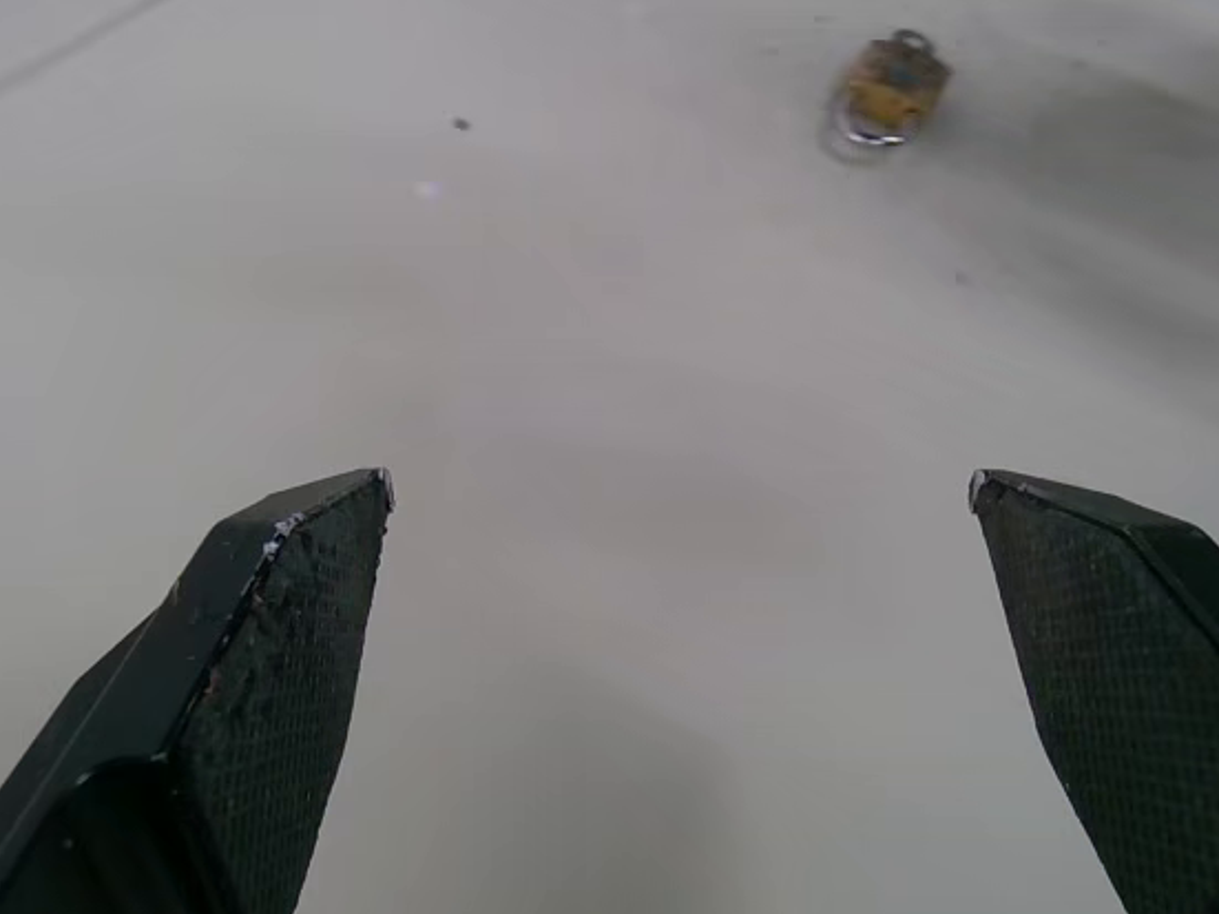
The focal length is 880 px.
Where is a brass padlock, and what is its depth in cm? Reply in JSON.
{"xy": [890, 91], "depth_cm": 22.0}
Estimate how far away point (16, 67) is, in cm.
20.0
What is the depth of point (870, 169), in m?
0.205
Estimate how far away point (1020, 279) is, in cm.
18.9
